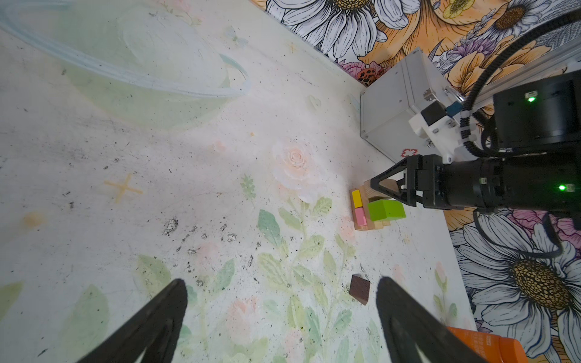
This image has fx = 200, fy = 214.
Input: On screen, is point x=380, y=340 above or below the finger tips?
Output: In the photo, point x=380, y=340 is below the finger tips.
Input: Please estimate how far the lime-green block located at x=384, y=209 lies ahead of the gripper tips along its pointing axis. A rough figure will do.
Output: Approx. 8 inches.
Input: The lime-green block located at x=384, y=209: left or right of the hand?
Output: That's right.
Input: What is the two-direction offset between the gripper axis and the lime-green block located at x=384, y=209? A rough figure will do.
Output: It's 7 inches to the right and 4 inches down.
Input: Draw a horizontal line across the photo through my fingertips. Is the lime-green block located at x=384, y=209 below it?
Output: No.
